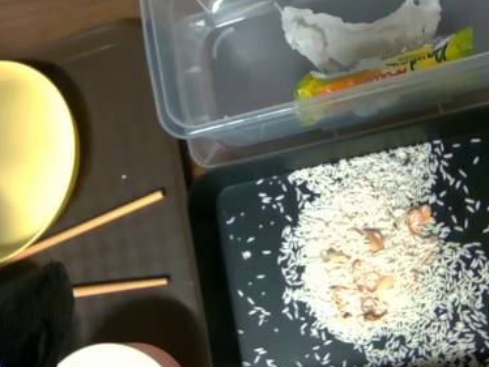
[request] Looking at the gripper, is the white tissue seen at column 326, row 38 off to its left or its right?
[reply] right
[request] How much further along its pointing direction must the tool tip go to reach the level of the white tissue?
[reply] 26.9 centimeters
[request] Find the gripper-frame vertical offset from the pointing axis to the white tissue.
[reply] 1.0 centimeters up
